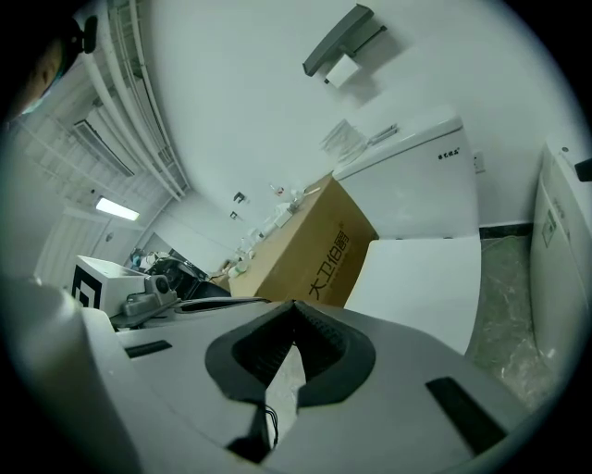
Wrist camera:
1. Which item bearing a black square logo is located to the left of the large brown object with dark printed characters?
A white box
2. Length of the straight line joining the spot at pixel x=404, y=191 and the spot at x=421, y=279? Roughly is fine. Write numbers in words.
twenty-three centimetres
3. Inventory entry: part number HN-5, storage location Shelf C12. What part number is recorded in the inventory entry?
HN-5
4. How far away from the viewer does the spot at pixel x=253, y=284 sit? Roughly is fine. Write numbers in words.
fifty-one centimetres
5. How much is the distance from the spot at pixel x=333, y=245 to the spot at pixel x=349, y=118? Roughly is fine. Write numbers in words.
fifty-five centimetres
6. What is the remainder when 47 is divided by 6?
The remainder when 47 is divided by 6 is 5.
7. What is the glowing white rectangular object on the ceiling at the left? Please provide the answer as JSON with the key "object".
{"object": "ceiling light"}
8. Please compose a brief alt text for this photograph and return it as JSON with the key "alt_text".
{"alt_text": "Fisheye view over a gripper of a room with a cardboard box, white furnishings and a lit ceiling lamp."}
